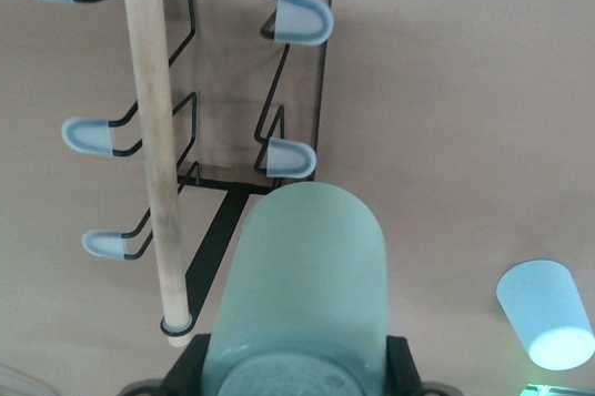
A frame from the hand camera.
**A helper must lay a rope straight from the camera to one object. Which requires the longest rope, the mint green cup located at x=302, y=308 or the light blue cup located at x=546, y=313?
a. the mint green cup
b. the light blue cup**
b

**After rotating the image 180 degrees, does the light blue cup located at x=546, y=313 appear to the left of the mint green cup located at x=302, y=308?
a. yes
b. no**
a

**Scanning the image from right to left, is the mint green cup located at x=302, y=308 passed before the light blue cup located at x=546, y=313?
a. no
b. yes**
a

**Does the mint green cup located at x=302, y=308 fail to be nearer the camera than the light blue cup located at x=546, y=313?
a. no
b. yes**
a

